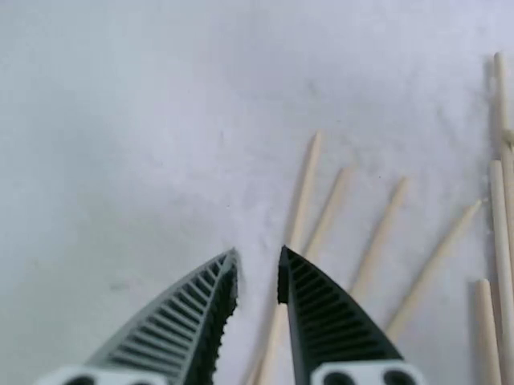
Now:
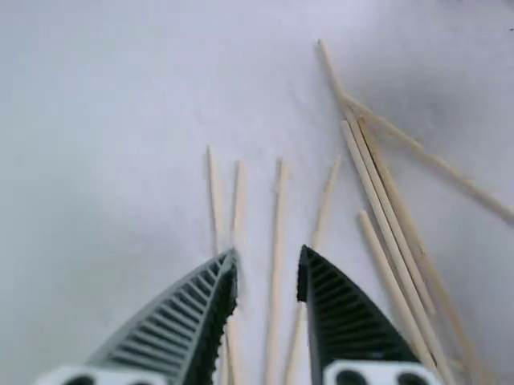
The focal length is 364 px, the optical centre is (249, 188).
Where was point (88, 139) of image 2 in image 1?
[161, 74]
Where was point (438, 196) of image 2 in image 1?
out of view
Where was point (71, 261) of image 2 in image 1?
[85, 209]
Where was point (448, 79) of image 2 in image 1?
out of view
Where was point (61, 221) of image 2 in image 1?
[91, 158]
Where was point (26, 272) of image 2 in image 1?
[25, 201]
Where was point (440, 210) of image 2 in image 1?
out of view
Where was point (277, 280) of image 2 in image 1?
hidden
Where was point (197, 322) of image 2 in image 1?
on the gripper
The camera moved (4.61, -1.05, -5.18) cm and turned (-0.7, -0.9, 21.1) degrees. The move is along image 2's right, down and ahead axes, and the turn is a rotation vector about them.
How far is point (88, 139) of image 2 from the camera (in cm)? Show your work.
Match in image 1: (161, 74)
Lens distortion: small
With the camera's turn undone = (161, 74) rotated by (0.7, 0.9, -21.1) degrees = (131, 108)
Parallax in x = 131 - 88 = 43 px
Pixels from centre = 131 - 249 = -118 px
Depth = (focal length * move right - pixels from centre * move ahead) / parallax = (364 * 4.61 - (-118) * (-5.18)) / 43 = (1678.04 - 611.24) / 43 = 1066.8 / 43 = 24.8 cm
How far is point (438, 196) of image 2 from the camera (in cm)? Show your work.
Match in image 1: out of view, so can't triangulate
Depth ≈ 21.3 cm
